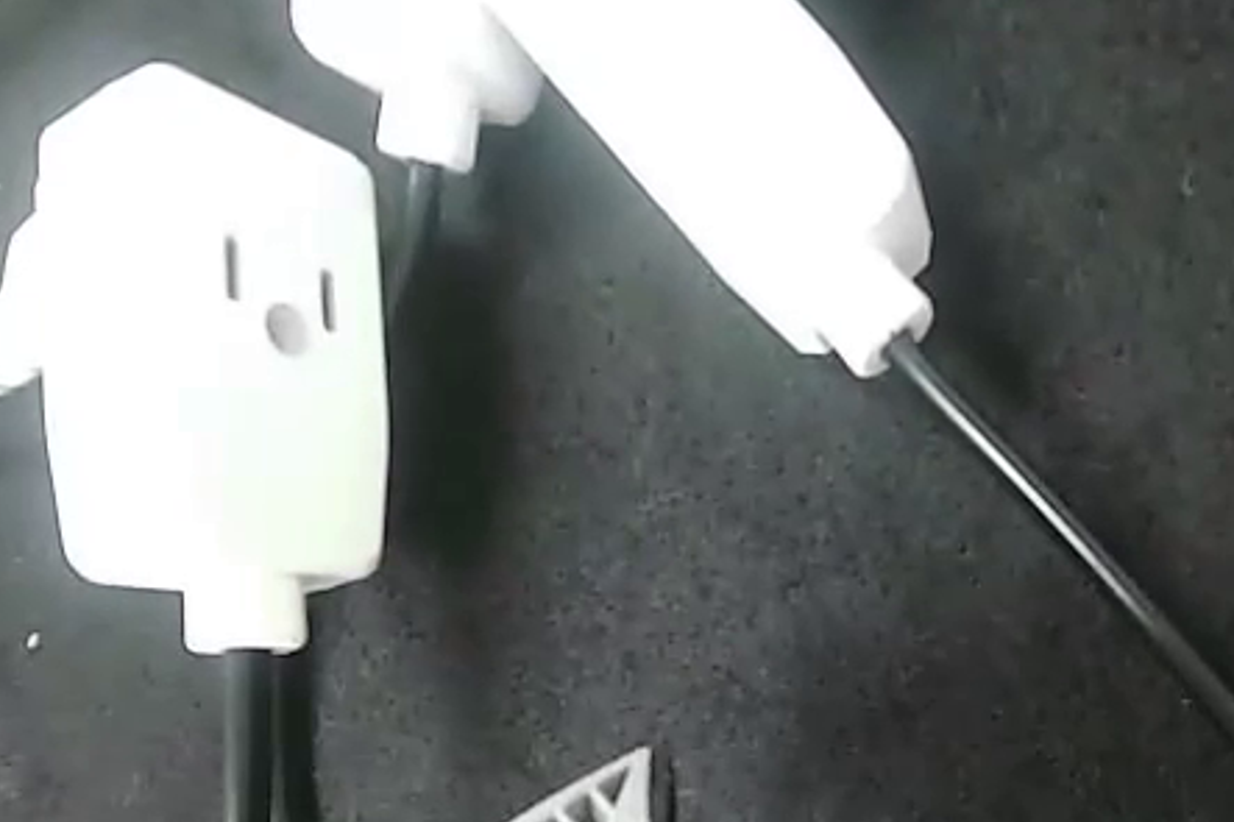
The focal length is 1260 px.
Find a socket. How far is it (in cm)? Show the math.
Pixel: (213, 360)
Edge pixels: (96, 583), (313, 137)
Apparent span = √((313 − 96)² + (583 − 137)²) = 496 px
Actual span ≈ 5.2 cm
Distance from the camera = focal length × actual span ÷ apparent span = 1260 × 5.2 ÷ 496 = 13.2 cm
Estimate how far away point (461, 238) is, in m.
0.153
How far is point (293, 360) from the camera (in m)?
0.130
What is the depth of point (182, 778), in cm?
16.4
